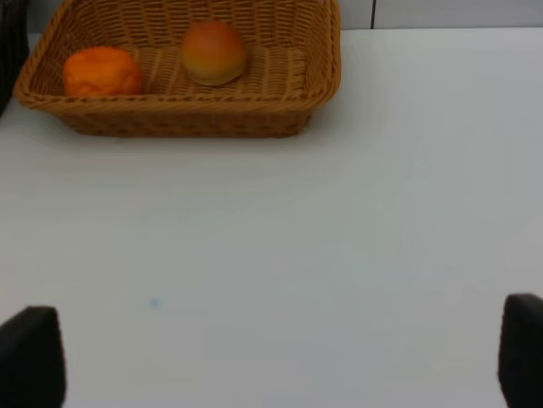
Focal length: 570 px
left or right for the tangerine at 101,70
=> The tangerine at 101,70? left.
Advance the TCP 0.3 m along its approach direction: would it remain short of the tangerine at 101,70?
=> yes
